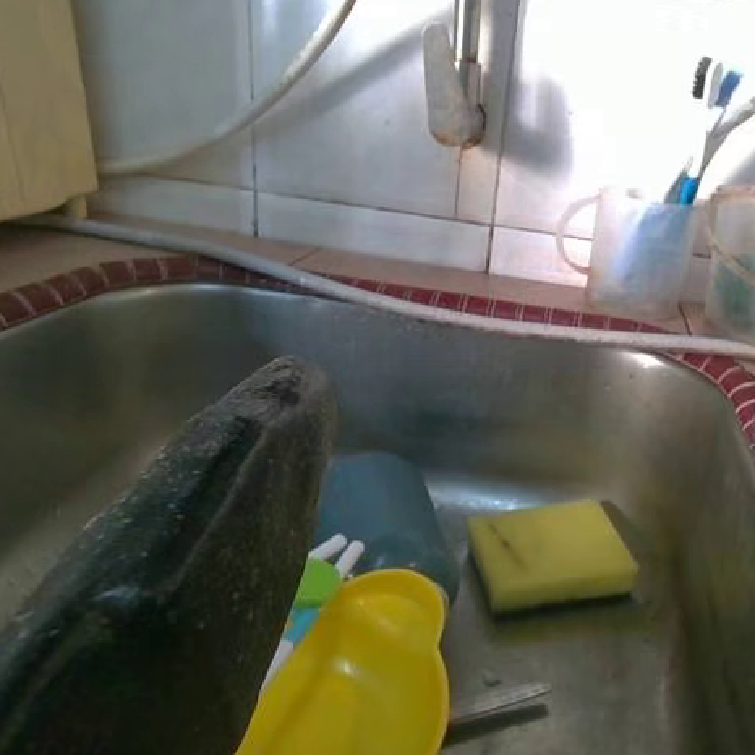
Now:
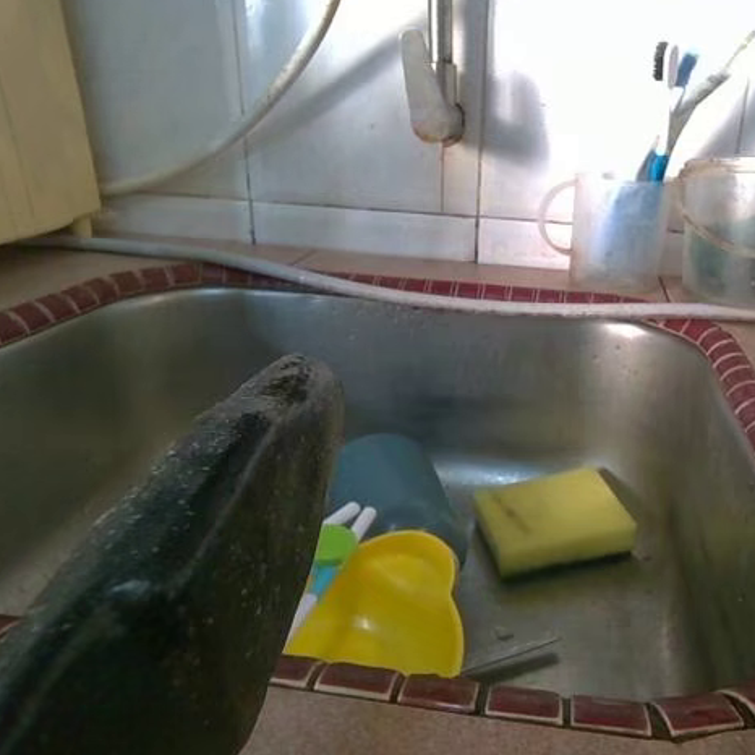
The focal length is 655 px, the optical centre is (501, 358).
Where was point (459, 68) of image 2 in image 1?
[483, 68]
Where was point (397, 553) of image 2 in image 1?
[383, 592]
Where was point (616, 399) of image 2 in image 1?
[625, 430]
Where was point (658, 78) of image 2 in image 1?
[697, 96]
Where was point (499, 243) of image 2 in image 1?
[514, 255]
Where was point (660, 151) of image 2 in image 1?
[692, 173]
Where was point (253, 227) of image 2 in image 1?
[256, 219]
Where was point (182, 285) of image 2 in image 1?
[175, 279]
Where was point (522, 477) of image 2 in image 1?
[521, 503]
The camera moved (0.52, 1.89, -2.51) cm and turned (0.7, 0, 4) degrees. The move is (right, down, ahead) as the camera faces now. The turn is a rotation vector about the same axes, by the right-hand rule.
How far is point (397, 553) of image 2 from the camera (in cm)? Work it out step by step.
Match in image 1: (383, 592)
Lens distortion: small
Without the rotation = (383, 592) rotated by (-0.7, 0, -4) degrees = (399, 609)
Disparity in y = 609 − 553 = 56 px
Pixels from centre = 609 − 358 = 251 px
Depth = (focal length × move down − pixels from centre × move ahead) ÷ disparity = (655 × 1.89 − 251 × (-2.51)) ÷ 56 = (1237.95 − (-630.01)) ÷ 56 = 1867.96 ÷ 56 = 33.4 cm
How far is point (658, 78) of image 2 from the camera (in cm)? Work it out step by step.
Match in image 1: (697, 96)
Lens distortion: small
Without the rotation = (697, 96) rotated by (-0.7, 0, -4) degrees = (678, 92)
Disparity in x = 678 − 658 = 20 px
Pixels from centre = 678 − 501 = 177 px
Depth = (focal length × move right − pixels from centre × move ahead) ÷ disparity = (655 × 0.52 − 177 × (-2.51)) ÷ 20 = (340.6 − (-444.27)) ÷ 20 = 784.87 ÷ 20 = 39.2 cm
